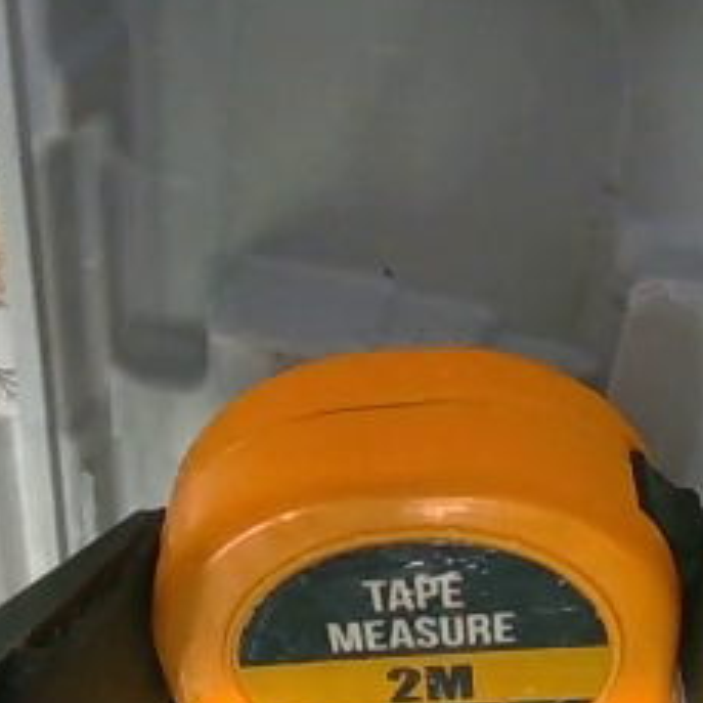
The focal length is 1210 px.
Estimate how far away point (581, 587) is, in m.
0.120
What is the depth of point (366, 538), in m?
0.116
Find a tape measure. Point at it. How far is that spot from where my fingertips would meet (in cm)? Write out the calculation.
Where the fingertips would meet: pixel (429, 542), depth ≈ 14.9 cm
Tape measure: pixel (419, 594), depth ≈ 12.0 cm
Forward = object depth − fingertip depth = 12.0 − 14.9 = -2.9 cm
Right of the fingertips ≈ -0.1 cm
Down from the fingertips ≈ 0.2 cm
Total distance = √(forward² + right² + down²) = √((-2.9)² + (-0.1)² + 0.2²) = 2.9 cm
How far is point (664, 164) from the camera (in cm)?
14.0
